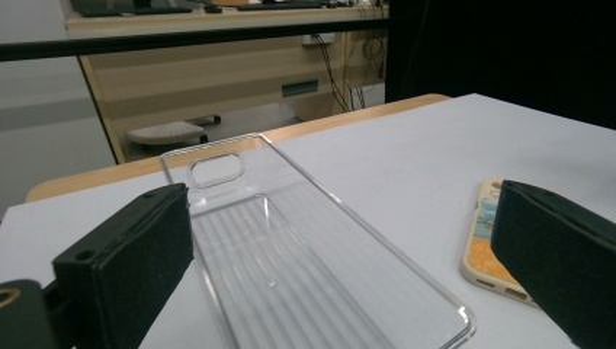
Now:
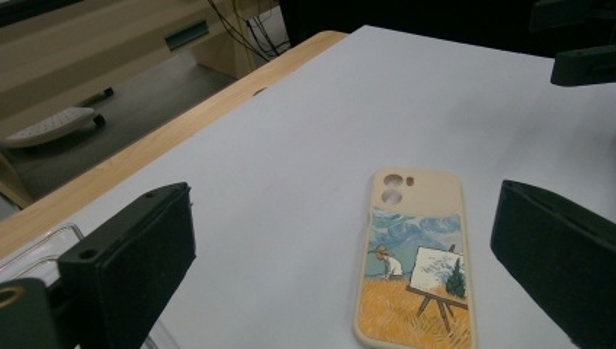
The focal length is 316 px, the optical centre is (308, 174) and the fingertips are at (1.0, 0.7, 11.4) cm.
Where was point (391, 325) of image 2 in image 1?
[499, 267]
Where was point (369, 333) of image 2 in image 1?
[478, 268]
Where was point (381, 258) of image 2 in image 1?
[489, 227]
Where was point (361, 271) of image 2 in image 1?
[469, 232]
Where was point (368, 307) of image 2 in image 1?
[477, 253]
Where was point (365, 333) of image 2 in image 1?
[474, 268]
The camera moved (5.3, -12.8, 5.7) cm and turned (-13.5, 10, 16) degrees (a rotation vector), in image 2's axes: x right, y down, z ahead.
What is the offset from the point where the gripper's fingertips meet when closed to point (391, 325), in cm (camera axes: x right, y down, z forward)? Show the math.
Match in image 1: (499, 267)
Lens distortion: small
Corrected for the turn = (499, 267) rotated by (13.5, -10, -16) degrees = (434, 144)
Shift in y = 144 - 325 = -181 px
Pixels from centre = 144 - 174 = -30 px
Depth = (focal length * move down - pixels from centre * move ahead) / shift = (316 * (-12.8) - (-30) * 5.7) / (-181) = (-4044.8 - (-171)) / (-181) = -3873.8 / (-181) = 21.4 cm
Right of the camera = (x - centre x) * depth / focal length = (391 - 308) * 21.4 / 316 = 5.6 cm
Down from the camera = (y - centre y) * depth / focal length = (325 - 174) * 21.4 / 316 = 10.2 cm
From the fingertips = (right, down, depth) - fingertips = (5.6, 10.2, 21.4) - (1.0, 0.7, 11.4) = (4.6, 9.5, 10.0) cm
Would closing now pinch that exact spot? no
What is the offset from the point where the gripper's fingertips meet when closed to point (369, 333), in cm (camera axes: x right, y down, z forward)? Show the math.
Match in image 1: (478, 268)
Lens distortion: small
Corrected for the turn = (478, 268) rotated by (13.5, -10, -16) degrees = (417, 150)
Shift in y = 150 - 333 = -183 px
Pixels from centre = 150 - 174 = -24 px
Depth = (focal length * move down - pixels from centre * move ahead) / shift = (316 * (-12.8) - (-24) * 5.7) / (-183) = (-4044.8 - (-136.8)) / (-183) = -3908 / (-183) = 21.4 cm
Right of the camera = (x - centre x) * depth / focal length = (369 - 308) * 21.4 / 316 = 4.1 cm
Down from the camera = (y - centre y) * depth / focal length = (333 - 174) * 21.4 / 316 = 10.8 cm
From the fingertips = (right, down, depth) - fingertips = (4.1, 10.8, 21.4) - (1.0, 0.7, 11.4) = (3.1, 10.1, 10.0) cm
Would closing now pinch that exact spot? no
